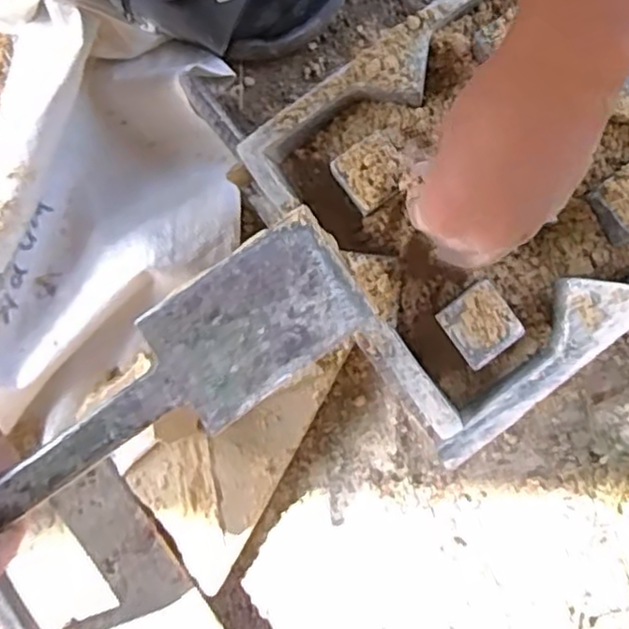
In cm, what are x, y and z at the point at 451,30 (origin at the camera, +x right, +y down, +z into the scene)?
(8.9, -18.5, 38.8)

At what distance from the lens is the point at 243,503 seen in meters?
0.522

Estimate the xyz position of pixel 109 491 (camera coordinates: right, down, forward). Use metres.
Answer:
(-0.138, 0.114, 0.534)

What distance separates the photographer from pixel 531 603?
1.697 ft

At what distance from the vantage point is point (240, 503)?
522mm

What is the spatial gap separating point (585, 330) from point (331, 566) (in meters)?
0.273

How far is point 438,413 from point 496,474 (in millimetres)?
156

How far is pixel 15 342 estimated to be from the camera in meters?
0.507

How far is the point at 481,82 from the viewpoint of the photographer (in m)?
0.279

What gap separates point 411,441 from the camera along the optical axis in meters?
0.525

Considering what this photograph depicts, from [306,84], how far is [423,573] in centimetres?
38.6

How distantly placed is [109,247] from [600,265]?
34.2 cm

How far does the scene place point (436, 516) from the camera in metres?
0.523

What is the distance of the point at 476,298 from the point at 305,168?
0.479ft

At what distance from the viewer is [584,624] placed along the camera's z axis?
0.510 meters

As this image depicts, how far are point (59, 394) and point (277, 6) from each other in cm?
33.4

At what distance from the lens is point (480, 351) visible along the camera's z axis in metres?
0.383

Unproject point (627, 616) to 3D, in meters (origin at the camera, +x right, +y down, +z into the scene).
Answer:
(0.229, 0.207, 0.505)
